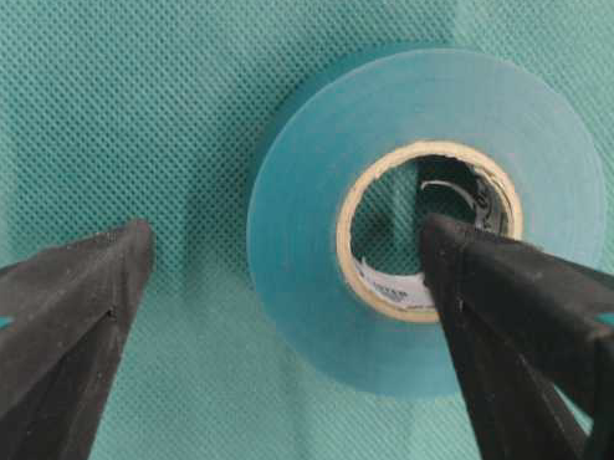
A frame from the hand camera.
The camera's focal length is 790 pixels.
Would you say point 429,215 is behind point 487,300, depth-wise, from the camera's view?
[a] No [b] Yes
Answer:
[b]
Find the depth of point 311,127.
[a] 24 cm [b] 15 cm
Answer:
[b]
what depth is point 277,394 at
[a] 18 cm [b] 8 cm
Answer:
[a]
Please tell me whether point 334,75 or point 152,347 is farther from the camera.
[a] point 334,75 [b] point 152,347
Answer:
[b]
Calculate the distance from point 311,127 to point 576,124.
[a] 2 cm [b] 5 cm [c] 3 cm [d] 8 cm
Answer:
[b]
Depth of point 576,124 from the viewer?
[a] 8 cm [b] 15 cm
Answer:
[b]
